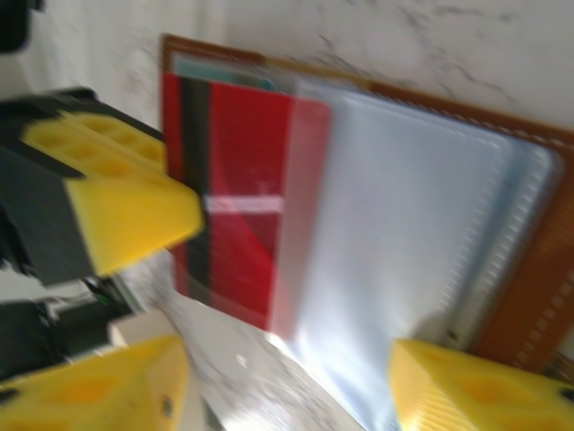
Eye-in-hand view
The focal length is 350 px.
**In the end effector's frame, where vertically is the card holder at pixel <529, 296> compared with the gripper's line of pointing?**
up by 2.7 centimetres

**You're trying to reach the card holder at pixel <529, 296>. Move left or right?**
right

